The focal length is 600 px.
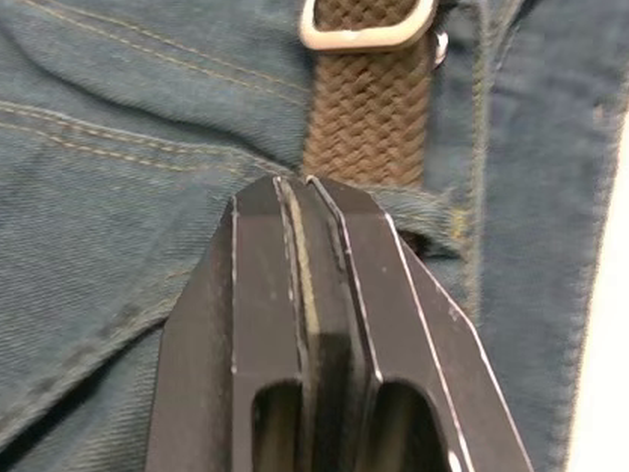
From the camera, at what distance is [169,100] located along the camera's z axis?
16.7 cm

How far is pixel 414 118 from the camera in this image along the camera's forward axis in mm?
149

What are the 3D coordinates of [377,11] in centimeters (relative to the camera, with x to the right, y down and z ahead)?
(1.6, -6.0, 15.5)

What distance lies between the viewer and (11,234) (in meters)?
0.15

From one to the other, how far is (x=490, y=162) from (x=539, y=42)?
0.05 m

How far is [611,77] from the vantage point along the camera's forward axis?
0.19 m

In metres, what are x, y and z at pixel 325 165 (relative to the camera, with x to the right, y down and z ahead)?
(0.002, -0.018, 0.147)

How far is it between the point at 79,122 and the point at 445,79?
0.11m

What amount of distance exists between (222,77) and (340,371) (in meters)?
0.13

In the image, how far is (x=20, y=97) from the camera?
17.3 centimetres

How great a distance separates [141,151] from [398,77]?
73 mm

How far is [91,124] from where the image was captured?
0.17 m

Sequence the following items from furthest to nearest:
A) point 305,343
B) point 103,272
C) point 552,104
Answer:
point 552,104, point 103,272, point 305,343

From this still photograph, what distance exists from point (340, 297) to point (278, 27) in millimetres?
136

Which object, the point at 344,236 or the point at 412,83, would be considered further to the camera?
the point at 412,83

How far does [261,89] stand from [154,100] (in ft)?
0.10

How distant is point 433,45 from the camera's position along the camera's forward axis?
0.523 ft

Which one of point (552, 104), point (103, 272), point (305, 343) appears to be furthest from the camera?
point (552, 104)

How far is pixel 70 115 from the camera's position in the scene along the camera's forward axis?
0.17 m

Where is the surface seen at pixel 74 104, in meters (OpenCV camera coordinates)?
(-0.073, -0.040, 0.171)

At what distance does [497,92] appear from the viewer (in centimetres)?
17.1

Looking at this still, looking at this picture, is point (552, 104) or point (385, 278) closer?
point (385, 278)

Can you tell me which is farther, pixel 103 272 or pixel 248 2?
pixel 248 2
